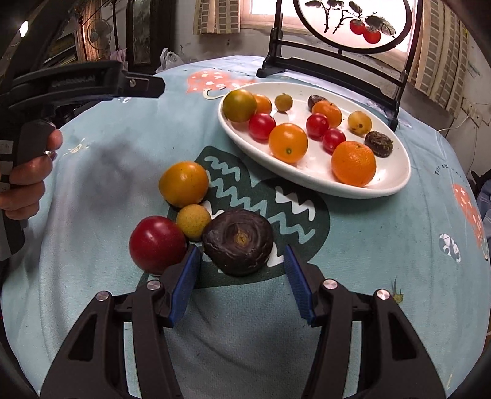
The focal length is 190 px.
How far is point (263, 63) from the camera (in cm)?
38.4
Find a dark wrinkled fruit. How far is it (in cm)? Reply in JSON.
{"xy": [238, 242], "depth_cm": 11.5}
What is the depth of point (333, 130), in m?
0.186
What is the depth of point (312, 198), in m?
0.162
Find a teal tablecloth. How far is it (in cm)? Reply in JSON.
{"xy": [383, 239], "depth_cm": 13.5}
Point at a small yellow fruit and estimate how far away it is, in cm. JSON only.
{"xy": [193, 221], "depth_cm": 12.4}
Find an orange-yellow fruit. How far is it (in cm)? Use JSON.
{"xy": [183, 184], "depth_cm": 13.1}
